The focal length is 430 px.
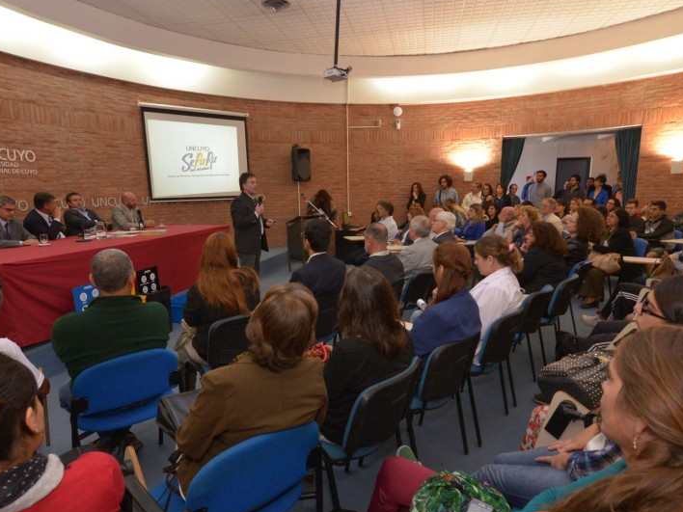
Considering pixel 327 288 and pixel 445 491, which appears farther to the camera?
pixel 327 288

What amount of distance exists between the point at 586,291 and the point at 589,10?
496 centimetres

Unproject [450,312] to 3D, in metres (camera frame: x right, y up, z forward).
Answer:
(0.66, -0.35, 2.59)

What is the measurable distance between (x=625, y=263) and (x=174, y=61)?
8540 millimetres

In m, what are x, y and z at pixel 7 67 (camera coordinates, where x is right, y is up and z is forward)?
(-4.68, 2.62, 6.06)

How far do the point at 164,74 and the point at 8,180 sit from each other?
3.61 m

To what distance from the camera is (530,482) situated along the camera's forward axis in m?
1.60

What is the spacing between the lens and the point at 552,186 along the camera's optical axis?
11572mm

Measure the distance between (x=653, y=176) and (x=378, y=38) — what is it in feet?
20.3

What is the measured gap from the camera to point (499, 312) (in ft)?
10.5

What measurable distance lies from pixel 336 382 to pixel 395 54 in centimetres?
967

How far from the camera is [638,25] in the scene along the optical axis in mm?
8032

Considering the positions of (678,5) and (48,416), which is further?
(678,5)

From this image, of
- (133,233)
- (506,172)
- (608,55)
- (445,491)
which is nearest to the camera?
(445,491)

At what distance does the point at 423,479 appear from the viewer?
148 centimetres

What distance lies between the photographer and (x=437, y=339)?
2.61 metres

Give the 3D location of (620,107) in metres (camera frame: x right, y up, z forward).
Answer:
(5.72, 3.03, 8.91)

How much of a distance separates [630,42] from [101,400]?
398 inches

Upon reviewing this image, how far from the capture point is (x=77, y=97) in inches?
278

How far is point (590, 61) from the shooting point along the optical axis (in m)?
9.07

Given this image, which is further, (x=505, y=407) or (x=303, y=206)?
(x=303, y=206)

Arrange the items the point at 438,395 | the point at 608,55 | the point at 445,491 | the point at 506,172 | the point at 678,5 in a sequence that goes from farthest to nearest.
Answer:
the point at 506,172, the point at 608,55, the point at 678,5, the point at 438,395, the point at 445,491

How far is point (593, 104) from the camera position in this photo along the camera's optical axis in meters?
9.21
